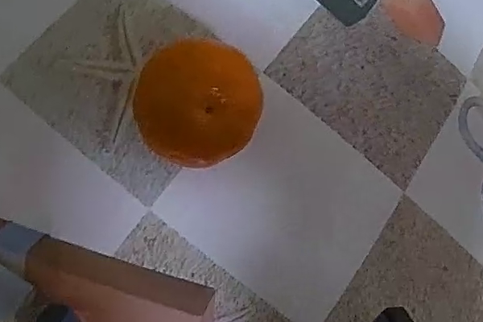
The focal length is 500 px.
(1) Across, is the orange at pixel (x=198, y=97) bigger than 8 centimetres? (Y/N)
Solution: N
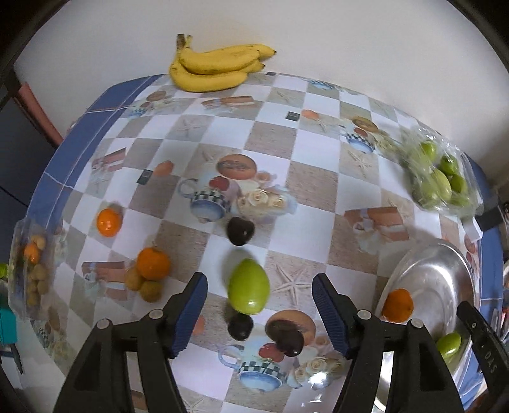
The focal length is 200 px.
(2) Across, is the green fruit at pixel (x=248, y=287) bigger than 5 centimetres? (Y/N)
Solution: N
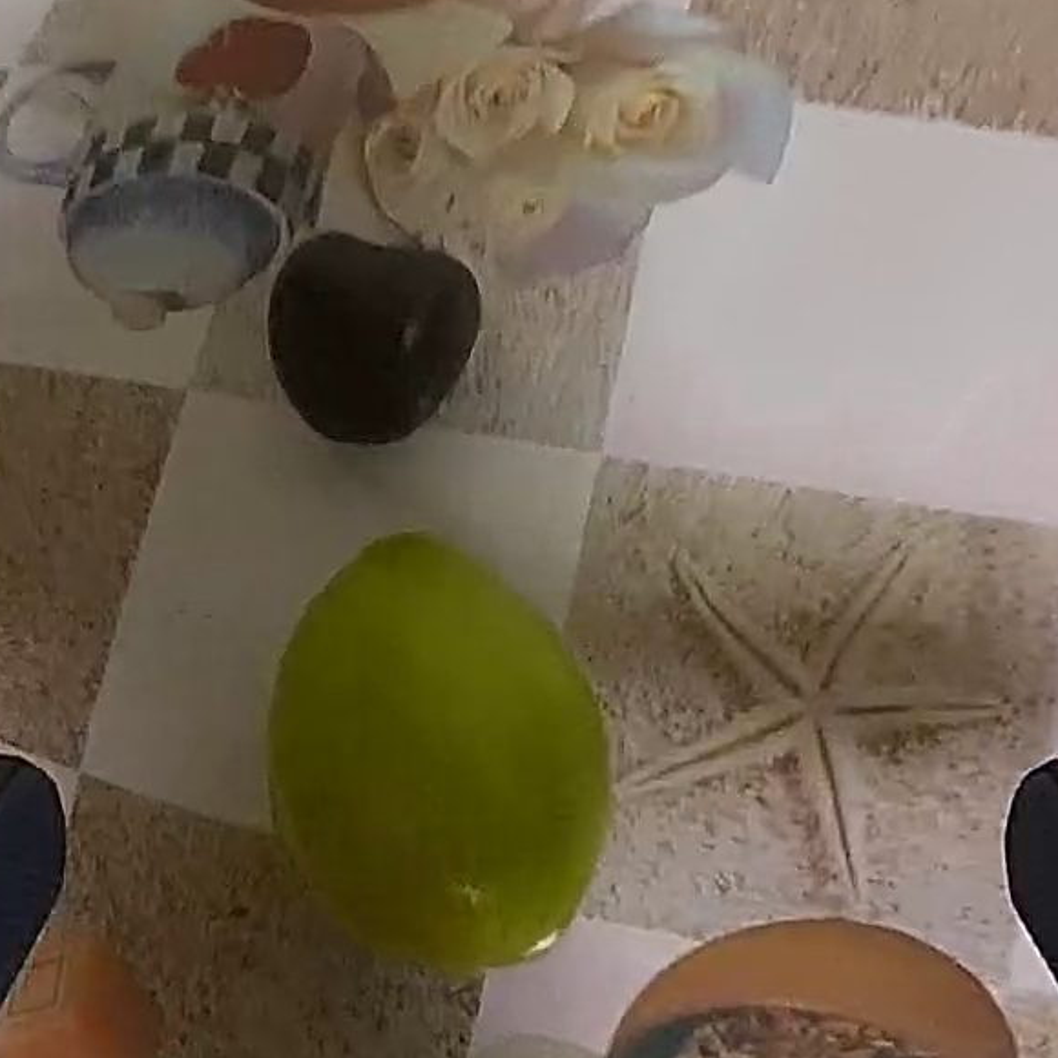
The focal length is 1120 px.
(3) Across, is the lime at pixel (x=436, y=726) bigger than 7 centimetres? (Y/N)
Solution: N
